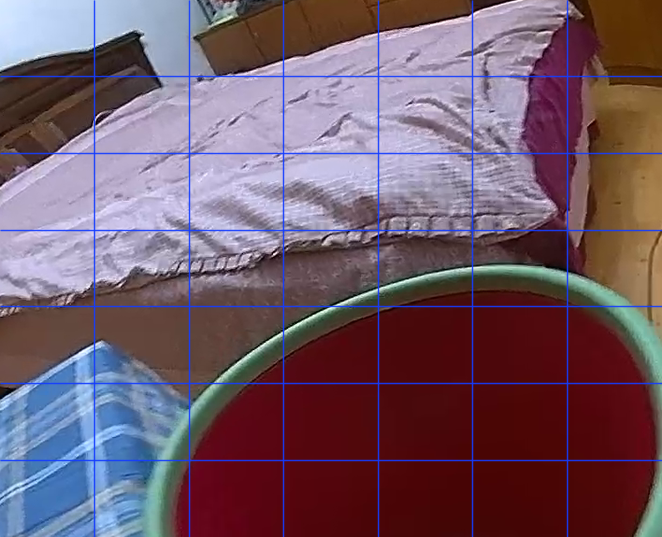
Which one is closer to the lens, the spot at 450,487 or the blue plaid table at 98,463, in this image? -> the blue plaid table at 98,463
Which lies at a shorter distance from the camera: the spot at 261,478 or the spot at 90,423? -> the spot at 261,478
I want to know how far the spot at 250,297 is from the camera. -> 78.0 centimetres
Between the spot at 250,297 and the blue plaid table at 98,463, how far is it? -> 46.5 centimetres
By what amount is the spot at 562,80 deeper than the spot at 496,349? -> 94.3 centimetres
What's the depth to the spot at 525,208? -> 60.5 centimetres
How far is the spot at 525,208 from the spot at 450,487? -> 34.1 centimetres
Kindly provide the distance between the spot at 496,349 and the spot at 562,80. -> 117.3 centimetres
